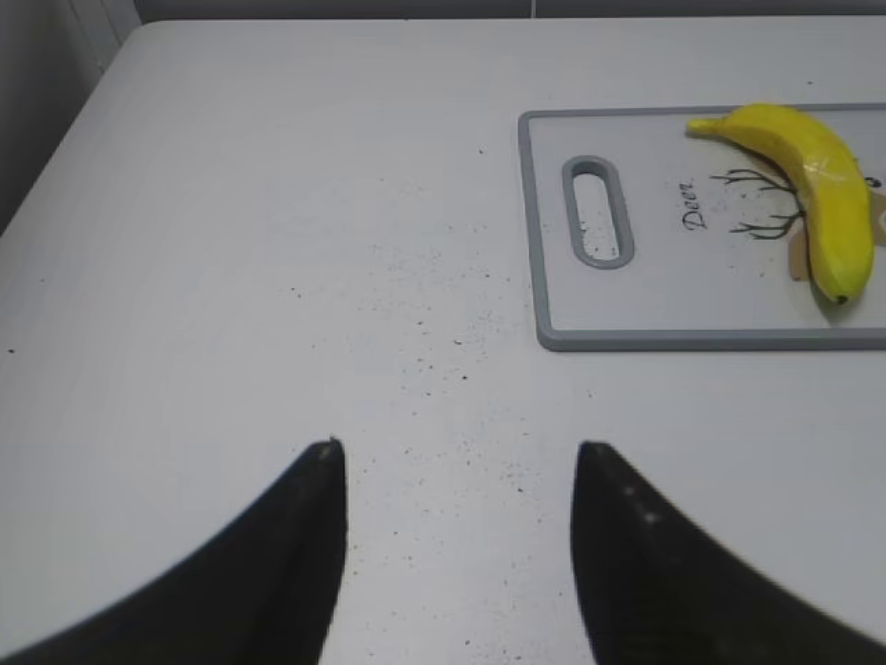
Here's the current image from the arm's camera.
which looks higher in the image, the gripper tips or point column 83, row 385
point column 83, row 385
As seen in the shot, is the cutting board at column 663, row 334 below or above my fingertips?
above
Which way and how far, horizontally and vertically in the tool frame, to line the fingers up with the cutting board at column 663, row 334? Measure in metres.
right by 0.124 metres, down by 0.081 metres
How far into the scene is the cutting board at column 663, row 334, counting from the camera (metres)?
0.403 metres
